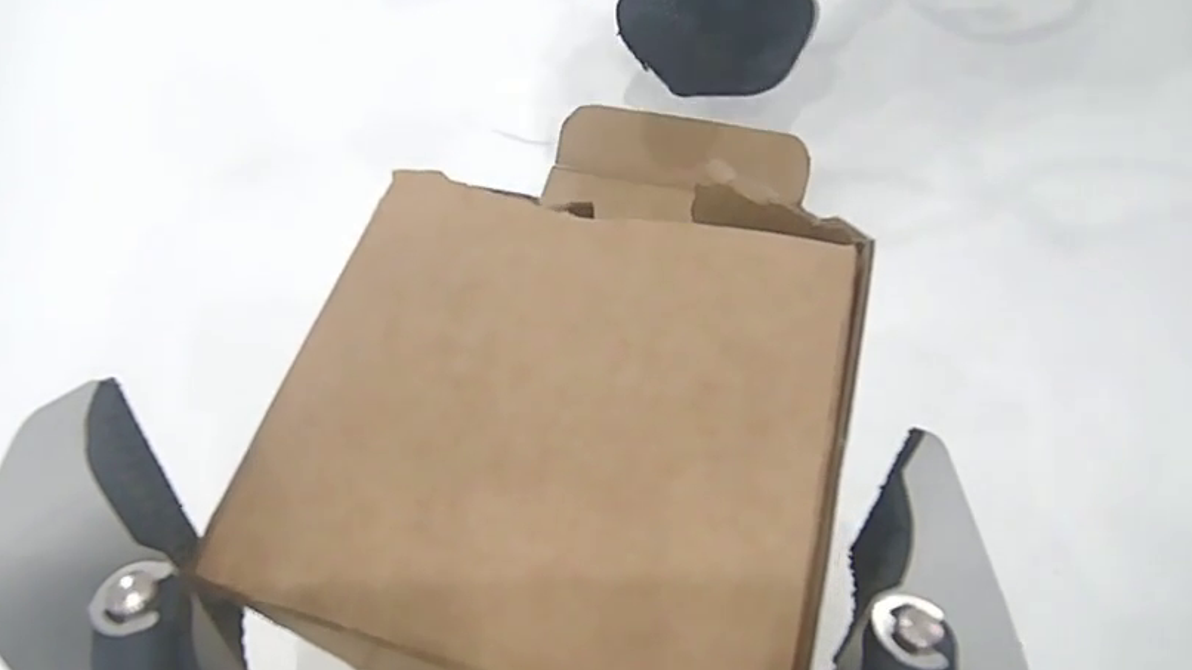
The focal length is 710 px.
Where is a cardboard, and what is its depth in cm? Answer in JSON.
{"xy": [536, 478], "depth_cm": 9.5}
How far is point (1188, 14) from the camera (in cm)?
25.1
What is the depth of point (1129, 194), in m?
0.211
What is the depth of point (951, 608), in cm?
8.7
